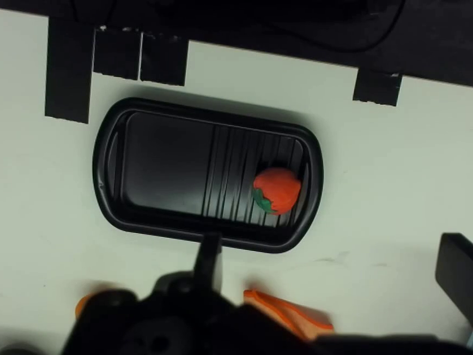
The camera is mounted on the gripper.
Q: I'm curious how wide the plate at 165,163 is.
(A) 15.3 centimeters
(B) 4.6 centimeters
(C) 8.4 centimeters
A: (A) 15.3 centimeters
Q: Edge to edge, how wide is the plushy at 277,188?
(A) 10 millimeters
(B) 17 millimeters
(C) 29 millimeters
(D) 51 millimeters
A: (D) 51 millimeters
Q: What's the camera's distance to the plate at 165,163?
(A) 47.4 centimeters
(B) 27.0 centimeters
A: (A) 47.4 centimeters
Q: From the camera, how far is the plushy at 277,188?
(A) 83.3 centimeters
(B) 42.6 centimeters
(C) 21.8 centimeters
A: (B) 42.6 centimeters
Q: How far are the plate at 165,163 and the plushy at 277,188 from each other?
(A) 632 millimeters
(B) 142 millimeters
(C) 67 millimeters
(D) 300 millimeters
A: (B) 142 millimeters
